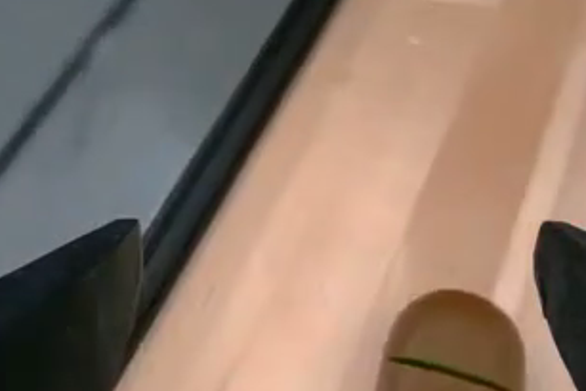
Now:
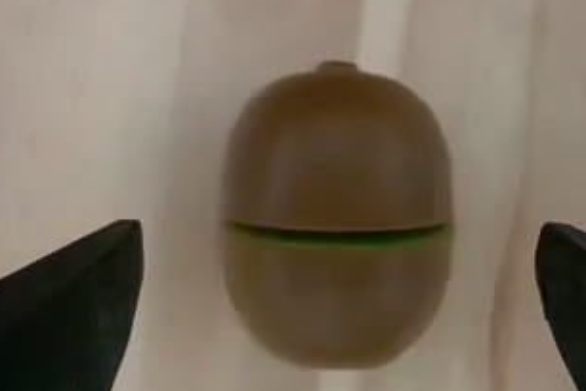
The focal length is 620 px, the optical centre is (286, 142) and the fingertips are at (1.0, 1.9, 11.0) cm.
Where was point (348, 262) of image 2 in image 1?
[451, 389]
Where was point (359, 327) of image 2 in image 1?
out of view
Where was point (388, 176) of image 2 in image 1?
[482, 348]
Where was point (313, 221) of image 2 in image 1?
[435, 360]
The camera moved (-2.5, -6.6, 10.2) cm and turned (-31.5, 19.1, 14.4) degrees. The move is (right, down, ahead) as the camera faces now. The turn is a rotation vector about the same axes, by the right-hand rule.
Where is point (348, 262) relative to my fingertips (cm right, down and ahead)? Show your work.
In image 1: (451, 389)
Lens distortion: small
With the camera's turn undone = (451, 389) rotated by (31.5, -19.1, -14.4) degrees = (244, 14)
Shift in y = 14 - 262 = -248 px
Pixels from centre = 14 - 142 = -128 px
Depth = (focal length × move down - pixels from centre × move ahead) / shift = (620 × (-6.6) - (-128) × 10.2) / (-248) = (-4092 - (-1305.6)) / (-248) = -2786.4 / (-248) = 11.2 cm
Right of the camera = (x - centre x) × depth / focal length = (348 - 286) × 11.2 / 620 = 1.1 cm
Down from the camera = (y - centre y) × depth / focal length = (262 - 142) × 11.2 / 620 = 2.2 cm
Offset = (right, down, depth) - fingertips = (1.1, 2.2, 11.2) - (1.0, 1.9, 11.0) = (0.1, 0.3, 0.2) cm
Between the fingers? yes
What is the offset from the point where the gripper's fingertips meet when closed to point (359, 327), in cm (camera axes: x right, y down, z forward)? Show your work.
In image 1: out of view, so can't triangulate
Depth ≈ 11.8 cm
Right of the camera = (x - centre x) × depth / focal length = (359 - 286) × 11.8 / 620 = 1.4 cm
Down from the camera = (y - centre y) × depth / focal length = (327 - 142) × 11.8 / 620 = 3.5 cm
Offset = (right, down, depth) - fingertips = (1.4, 3.5, 11.8) - (1.0, 1.9, 11.0) = (0.4, 1.6, 0.8) cm
Between the fingers? no
